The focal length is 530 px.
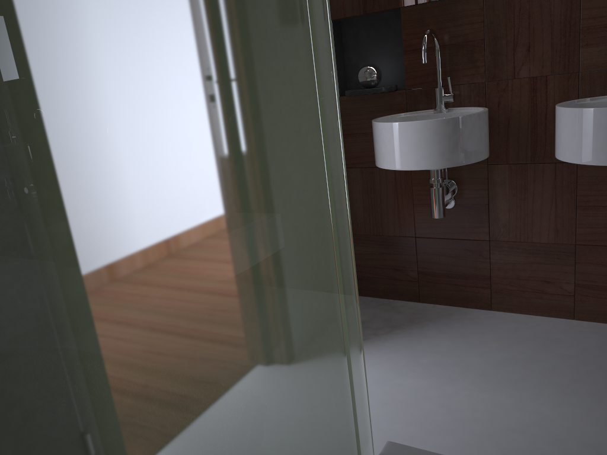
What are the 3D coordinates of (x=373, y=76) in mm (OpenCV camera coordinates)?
(286, -622, 2158)

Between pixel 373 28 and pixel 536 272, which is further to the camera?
pixel 373 28

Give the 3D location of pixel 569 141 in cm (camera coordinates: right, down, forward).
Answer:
(81, -26, 161)

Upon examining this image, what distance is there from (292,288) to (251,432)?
16 cm

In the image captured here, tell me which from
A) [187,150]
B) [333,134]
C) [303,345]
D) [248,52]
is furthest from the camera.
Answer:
[333,134]

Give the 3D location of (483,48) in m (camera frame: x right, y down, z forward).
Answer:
(0.67, -0.67, 1.96)

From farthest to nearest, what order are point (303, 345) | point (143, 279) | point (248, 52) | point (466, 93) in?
1. point (466, 93)
2. point (303, 345)
3. point (248, 52)
4. point (143, 279)

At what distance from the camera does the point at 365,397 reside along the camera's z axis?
2.71 feet

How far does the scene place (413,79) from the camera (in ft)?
6.98

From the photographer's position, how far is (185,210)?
1.53 feet

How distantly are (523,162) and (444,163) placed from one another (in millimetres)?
439

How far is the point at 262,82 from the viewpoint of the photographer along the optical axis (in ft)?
1.83

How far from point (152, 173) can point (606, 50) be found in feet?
6.09

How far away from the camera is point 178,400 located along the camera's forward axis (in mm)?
466

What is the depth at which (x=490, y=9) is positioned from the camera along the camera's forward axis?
6.29 feet

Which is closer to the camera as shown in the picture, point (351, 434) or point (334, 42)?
point (351, 434)

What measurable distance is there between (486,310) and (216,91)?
203cm

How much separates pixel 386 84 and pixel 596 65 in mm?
817

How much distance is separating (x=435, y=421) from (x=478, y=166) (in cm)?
102

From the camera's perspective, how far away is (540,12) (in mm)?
1839

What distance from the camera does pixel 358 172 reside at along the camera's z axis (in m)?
2.37

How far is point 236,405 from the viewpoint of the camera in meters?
0.54

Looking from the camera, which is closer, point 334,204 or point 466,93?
point 334,204
